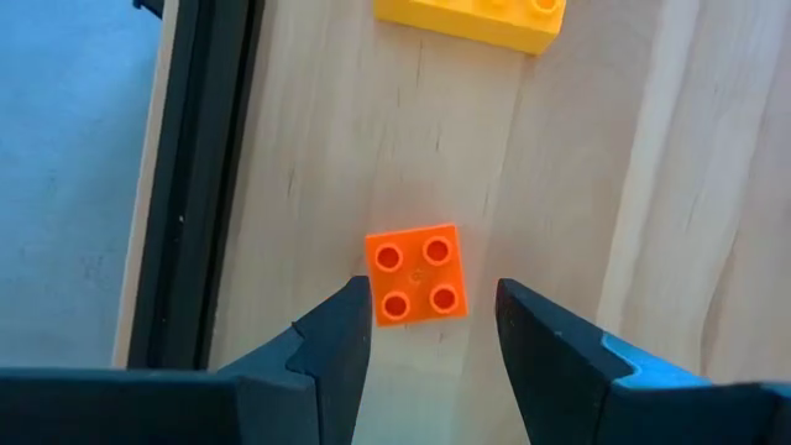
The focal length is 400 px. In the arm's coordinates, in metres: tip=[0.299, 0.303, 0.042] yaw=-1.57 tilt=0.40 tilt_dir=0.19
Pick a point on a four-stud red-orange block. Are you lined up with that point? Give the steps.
Four-stud red-orange block: at (415, 273)
Going straight down, the gripper lands at: (435, 286)
Error right in the picture ≈ -0.007 m
Error up in the picture ≈ 0.004 m
Picture right, in the arm's axes = (cos(yaw), sin(yaw)) = (cos(-1.57), sin(-1.57)) = (0.001, -1.000)
Picture up, in the arm's axes = (-sin(yaw), cos(yaw)) = (1.000, 0.001)
Move = error right * picture right + error up * picture up = -0.007 * (0.001, -1.000) + 0.004 * (1.000, 0.001) = (0.004, 0.007) m
Goal = tip + move = (0.299, 0.303) + (0.004, 0.007) = (0.303, 0.310) m
Distance to move = sqrt(0.004^2 + 0.007^2) = 0.008 m
Lined up (within 0.02 m)? 0.008 < 0.02, so yes
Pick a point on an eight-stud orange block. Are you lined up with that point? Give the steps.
Eight-stud orange block: at (512, 24)
Going straight down, the gripper lands at: (435, 286)
Error right in the picture ≈ 0.026 m
Error up in the picture ≈ 0.089 m
Picture right, in the arm's axes = (cos(yaw), sin(yaw)) = (cos(-1.57), sin(-1.57)) = (0.001, -1.000)
Picture up, in the arm's axes = (-sin(yaw), cos(yaw)) = (1.000, 0.001)
Move = error right * picture right + error up * picture up = 0.026 * (0.001, -1.000) + 0.089 * (1.000, 0.001) = (0.089, -0.026) m
Goal = tip + move = (0.299, 0.303) + (0.089, -0.026) = (0.388, 0.277) m
Distance to move = sqrt(0.089^2 + (-0.026)^2) = 0.093 m
Lined up (within 0.02 m)? 0.093 >= 0.02, so no
